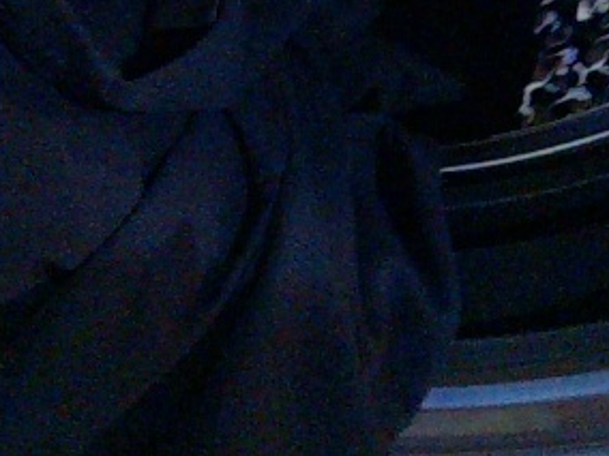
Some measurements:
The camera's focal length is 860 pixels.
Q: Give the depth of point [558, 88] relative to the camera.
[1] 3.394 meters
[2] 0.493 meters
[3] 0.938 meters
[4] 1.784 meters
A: 2
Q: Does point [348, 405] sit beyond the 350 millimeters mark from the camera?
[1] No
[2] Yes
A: 1
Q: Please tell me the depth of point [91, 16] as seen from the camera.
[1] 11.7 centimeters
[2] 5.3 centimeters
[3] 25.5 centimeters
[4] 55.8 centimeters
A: 3
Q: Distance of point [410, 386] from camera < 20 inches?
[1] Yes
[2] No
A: 1
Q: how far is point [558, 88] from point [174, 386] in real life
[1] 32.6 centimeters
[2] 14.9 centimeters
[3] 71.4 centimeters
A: 1
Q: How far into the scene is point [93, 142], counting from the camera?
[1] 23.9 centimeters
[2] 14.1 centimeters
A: 1
